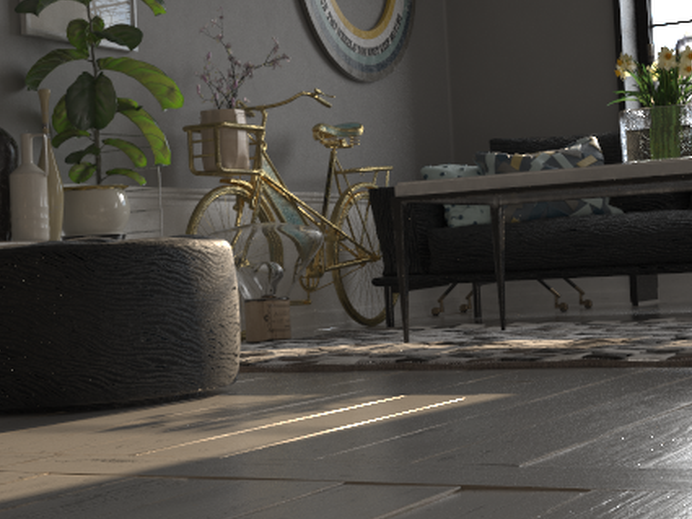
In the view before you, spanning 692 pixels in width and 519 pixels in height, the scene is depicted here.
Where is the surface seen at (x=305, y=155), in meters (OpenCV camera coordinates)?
(-0.18, -0.46, 6.29)

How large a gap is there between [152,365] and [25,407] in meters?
0.26

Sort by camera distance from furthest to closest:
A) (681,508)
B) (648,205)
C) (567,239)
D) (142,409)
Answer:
(648,205) → (567,239) → (142,409) → (681,508)

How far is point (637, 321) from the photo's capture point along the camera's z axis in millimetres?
4995

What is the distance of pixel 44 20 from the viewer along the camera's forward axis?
16.0ft

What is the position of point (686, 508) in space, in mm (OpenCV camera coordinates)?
(341, 249, 1439)

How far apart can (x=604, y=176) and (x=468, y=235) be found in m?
1.66

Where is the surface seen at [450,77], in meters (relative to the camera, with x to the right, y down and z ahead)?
(0.55, -0.96, 7.51)

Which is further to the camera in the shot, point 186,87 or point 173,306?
point 186,87

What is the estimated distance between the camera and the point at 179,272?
298 centimetres

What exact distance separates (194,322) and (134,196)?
7.63 ft

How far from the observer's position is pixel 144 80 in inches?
194

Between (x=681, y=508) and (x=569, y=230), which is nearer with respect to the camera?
(x=681, y=508)

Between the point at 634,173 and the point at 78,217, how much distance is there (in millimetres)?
1826

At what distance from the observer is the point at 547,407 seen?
8.17 ft

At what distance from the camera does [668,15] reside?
38.5 meters

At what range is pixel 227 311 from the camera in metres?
3.12

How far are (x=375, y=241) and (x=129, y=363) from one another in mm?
3928

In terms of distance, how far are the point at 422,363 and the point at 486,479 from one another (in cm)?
185

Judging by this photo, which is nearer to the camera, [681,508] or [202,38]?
[681,508]

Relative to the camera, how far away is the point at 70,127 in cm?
493

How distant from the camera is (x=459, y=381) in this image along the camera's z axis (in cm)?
314

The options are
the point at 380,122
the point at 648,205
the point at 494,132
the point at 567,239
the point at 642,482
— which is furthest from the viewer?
the point at 494,132
